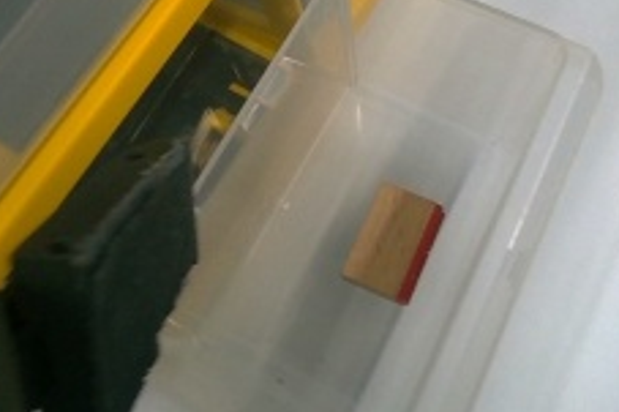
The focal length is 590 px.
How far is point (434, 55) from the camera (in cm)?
19.4
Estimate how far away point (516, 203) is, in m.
0.135
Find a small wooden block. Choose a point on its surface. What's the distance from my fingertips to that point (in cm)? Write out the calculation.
Where the fingertips would meet: at (413, 173), depth ≈ 11.4 cm
Small wooden block: at (404, 219), depth ≈ 20.3 cm
Ahead = object depth - fingertip depth = 20.3 - 11.4 = 8.9 cm
Right of the fingertips ≈ 0.5 cm
Down from the fingertips ≈ 2.2 cm
Distance = √(ahead² + right² + down²) = √(8.9² + 0.5² + 2.2²) = 9.2 cm
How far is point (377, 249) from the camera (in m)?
0.200
